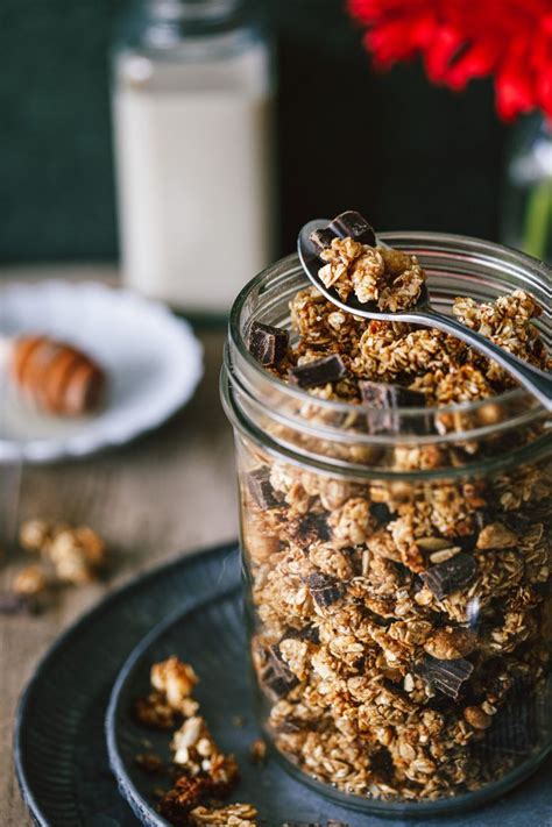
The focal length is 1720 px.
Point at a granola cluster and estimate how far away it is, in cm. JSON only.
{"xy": [372, 273], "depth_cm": 48.0}
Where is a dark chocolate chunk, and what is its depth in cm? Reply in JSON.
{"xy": [389, 396], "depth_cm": 45.2}
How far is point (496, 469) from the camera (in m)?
0.453
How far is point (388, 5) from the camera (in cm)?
67.7
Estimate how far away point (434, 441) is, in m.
0.445
